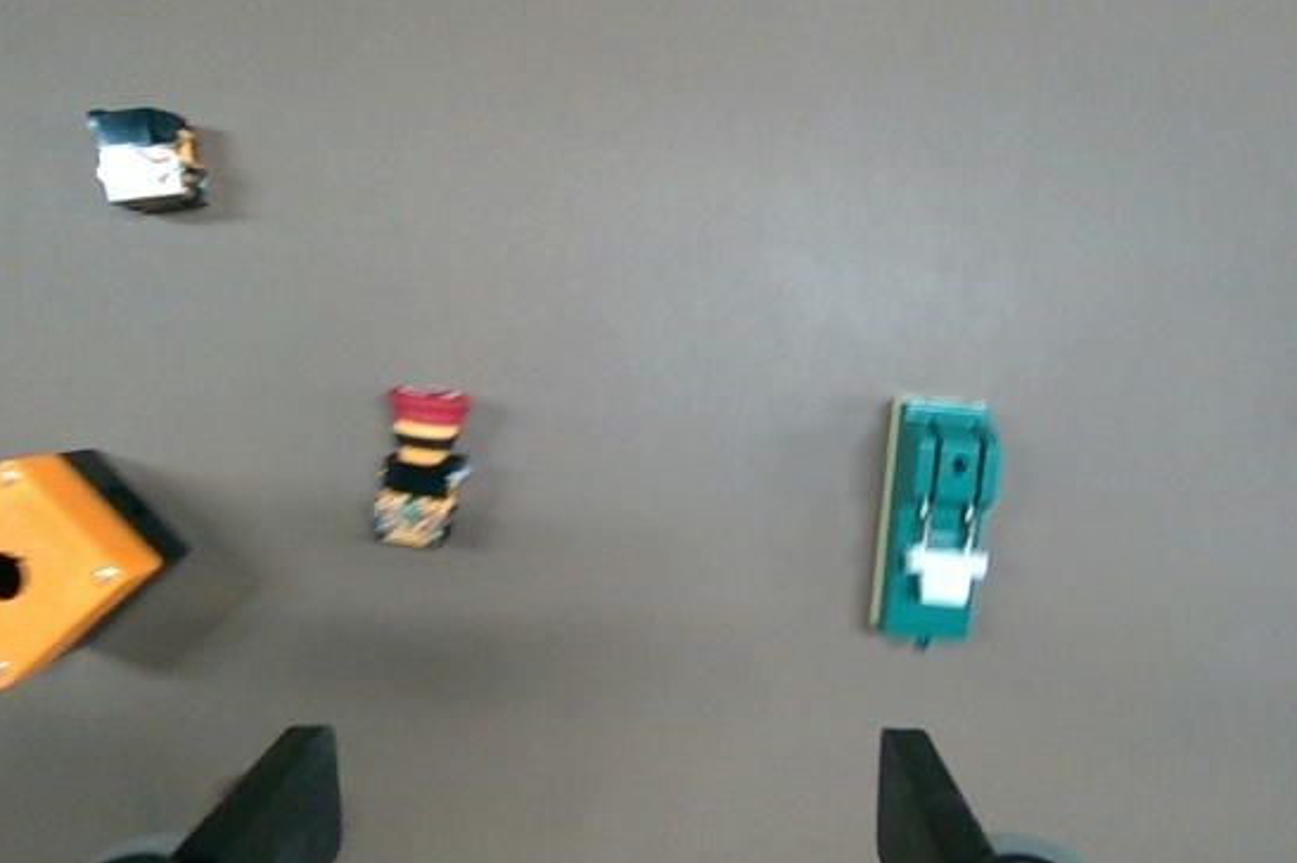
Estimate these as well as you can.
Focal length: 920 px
<question>If you measured the dark-green load switch with a tape, what would you get along its longest side? Answer in metres.</question>
<answer>Maybe 0.125 m.</answer>
<question>Tell me how wide the dark-green load switch is. Answer in metres.</question>
<answer>Just about 0.051 m.</answer>
